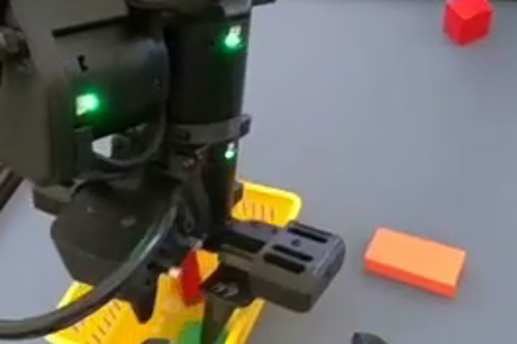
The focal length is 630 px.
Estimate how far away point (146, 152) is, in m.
0.27
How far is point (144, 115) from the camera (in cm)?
26.2
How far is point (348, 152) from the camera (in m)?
0.52
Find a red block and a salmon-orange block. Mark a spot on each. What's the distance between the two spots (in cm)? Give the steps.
Red block: at (467, 10), depth ≈ 55.4 cm
Salmon-orange block: at (420, 263), depth ≈ 42.8 cm
Gap across the image ≈ 23.7 cm
Depth gap = 55.4 - 42.8 = 12.6 cm
Distance = sqrt(gap across the image^2 + depth gap^2) = sqrt(23.7^2 + 12.6^2) = 26.8 cm
